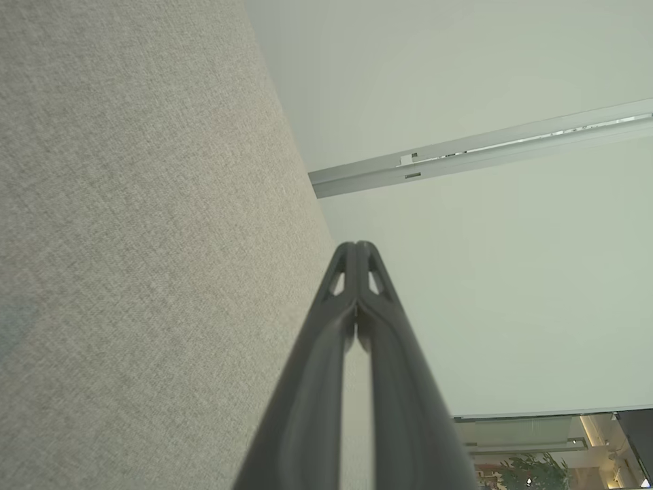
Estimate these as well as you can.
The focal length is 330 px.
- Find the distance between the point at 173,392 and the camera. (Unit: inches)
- 7.2 in
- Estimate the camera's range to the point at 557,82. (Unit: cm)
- 55.9 cm
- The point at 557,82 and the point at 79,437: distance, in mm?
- 765 mm
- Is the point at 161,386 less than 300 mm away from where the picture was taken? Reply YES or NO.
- YES
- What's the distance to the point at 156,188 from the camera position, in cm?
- 18.7 cm
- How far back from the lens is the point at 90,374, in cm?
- 14.5 cm
